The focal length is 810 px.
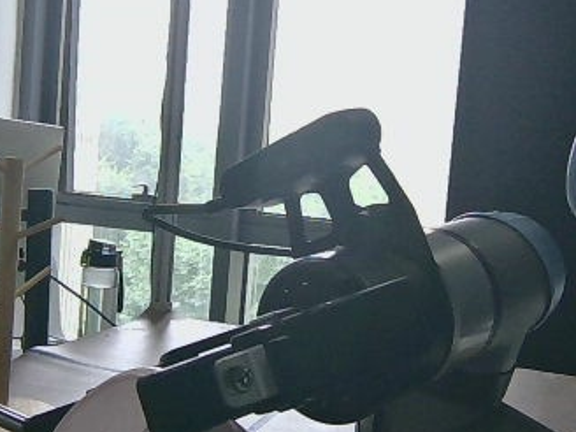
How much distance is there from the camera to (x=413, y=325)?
1.138ft

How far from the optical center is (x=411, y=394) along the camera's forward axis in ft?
1.457

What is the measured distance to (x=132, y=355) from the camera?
123.4 cm

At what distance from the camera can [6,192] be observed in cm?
87.2

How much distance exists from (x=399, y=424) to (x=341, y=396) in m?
0.127

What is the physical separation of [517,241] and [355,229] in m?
0.101

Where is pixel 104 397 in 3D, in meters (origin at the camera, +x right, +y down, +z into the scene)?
(-0.071, 0.070, 0.314)

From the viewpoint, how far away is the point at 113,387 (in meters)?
0.315

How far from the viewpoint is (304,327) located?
1.017 ft

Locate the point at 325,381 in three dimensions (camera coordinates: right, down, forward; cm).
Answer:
(1.4, 6.4, 31.1)

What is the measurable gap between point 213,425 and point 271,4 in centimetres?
292.4

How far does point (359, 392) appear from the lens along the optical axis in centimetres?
33.8

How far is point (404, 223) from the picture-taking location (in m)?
0.389

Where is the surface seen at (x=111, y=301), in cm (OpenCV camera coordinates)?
(-33.7, 16.3, 156.2)

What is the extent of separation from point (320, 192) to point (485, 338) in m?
0.111

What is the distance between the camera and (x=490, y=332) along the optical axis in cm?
41.5

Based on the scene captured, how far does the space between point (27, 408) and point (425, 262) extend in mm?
681
